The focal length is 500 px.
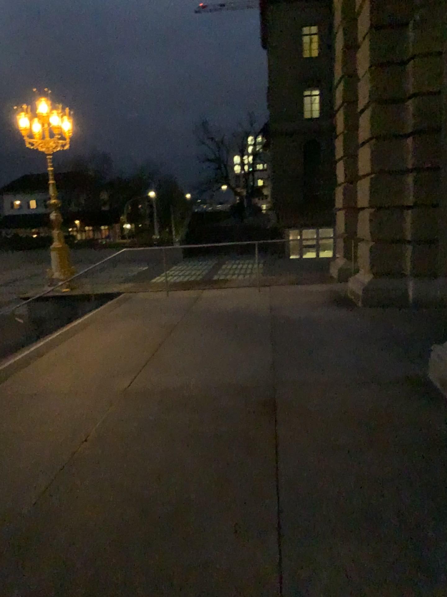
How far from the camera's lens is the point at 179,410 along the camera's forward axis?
392 cm

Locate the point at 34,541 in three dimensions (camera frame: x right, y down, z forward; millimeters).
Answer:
(-921, 1221, 2439)

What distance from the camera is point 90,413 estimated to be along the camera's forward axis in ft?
13.0

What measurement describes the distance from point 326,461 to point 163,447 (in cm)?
107

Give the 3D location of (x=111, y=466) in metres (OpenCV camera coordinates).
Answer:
(-0.69, 1.09, 3.11)

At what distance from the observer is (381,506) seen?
256cm

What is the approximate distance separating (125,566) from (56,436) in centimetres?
156

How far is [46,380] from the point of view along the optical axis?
482 cm

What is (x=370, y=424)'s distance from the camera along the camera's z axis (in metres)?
3.49

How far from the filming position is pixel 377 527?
2.41 meters

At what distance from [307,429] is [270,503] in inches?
36.2

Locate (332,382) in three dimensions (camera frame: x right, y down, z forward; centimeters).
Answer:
(96, 79, 433)

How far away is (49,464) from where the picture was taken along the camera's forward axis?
10.4ft

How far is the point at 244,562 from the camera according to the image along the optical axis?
2225mm

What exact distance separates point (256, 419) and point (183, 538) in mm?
1385

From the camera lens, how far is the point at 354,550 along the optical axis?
226 centimetres
